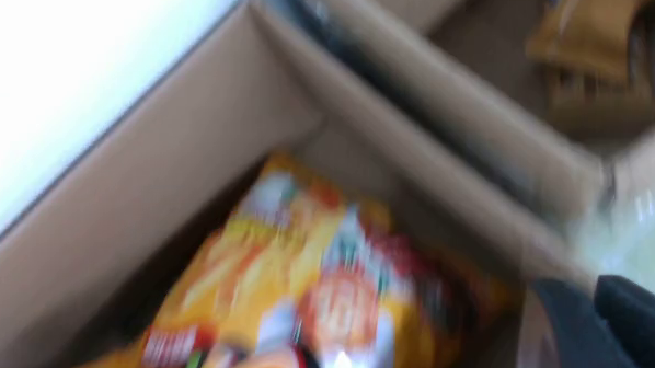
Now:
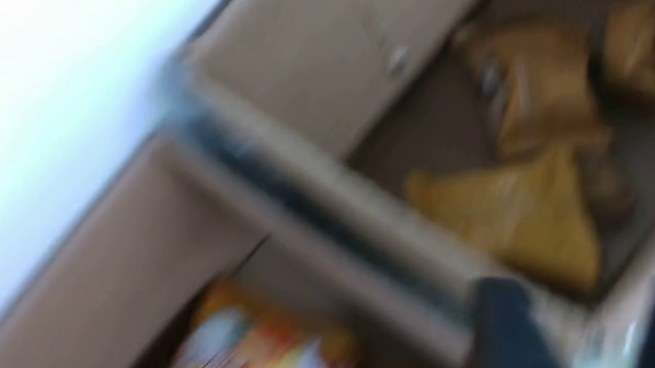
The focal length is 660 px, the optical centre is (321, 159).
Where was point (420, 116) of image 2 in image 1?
[483, 9]
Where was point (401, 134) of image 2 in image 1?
[462, 24]
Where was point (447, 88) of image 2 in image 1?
out of view
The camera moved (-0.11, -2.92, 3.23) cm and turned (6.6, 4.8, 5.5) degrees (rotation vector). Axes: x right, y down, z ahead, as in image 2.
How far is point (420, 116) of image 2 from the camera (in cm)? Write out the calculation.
Same point in image 1: (483, 9)
Lens distortion: small
Without the rotation = (483, 9) rotated by (-6.6, -4.8, -5.5) degrees = (412, 77)
Disparity in y = 77 - 116 = -39 px
Pixels from centre = 77 - 159 = -82 px
Depth = (focal length · move down - pixels from centre · move ahead) / disparity = (660 · (-2.92) - (-82) · 3.23) / (-39) = (-1927.2 - (-264.86)) / (-39) = -1662.34 / (-39) = 42.6 cm
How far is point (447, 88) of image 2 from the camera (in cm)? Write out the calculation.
Same point in image 1: out of view, so can't triangulate
Depth by eye ≈ 43.6 cm
